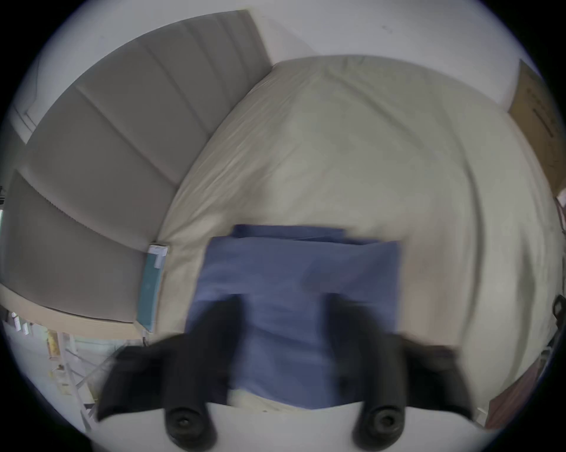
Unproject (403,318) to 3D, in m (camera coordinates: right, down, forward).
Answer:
(0.142, 0.109, 0.146)

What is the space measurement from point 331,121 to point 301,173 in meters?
0.16

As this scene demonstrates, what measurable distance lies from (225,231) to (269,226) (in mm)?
73

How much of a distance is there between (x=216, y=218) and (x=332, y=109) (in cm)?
34.4

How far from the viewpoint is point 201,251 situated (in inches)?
9.62

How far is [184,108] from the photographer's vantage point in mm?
280

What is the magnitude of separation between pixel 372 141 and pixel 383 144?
2.3 cm

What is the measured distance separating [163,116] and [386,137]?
0.45m

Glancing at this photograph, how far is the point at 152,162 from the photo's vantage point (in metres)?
0.25

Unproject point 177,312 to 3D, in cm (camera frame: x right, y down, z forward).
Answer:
(-16.7, 13.6, 20.8)

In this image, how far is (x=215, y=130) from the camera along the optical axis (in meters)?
0.40

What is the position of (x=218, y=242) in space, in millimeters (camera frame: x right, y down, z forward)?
(-90, 22, 223)

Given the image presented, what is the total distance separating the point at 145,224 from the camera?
0.863 ft

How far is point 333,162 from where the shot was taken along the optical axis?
25.2cm

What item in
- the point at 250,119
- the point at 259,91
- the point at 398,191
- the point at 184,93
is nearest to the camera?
the point at 398,191

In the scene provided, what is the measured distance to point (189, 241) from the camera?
26.0 cm

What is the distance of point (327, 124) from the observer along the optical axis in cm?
29.3

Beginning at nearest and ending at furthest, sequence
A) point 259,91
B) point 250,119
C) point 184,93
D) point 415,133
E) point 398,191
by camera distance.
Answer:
point 398,191, point 415,133, point 184,93, point 250,119, point 259,91

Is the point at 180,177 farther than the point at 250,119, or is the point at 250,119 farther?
the point at 250,119

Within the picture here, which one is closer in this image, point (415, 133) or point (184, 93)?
point (415, 133)

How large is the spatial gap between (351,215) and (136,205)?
1.212 feet

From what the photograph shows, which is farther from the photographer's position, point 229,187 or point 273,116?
point 273,116

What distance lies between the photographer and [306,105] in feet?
1.11
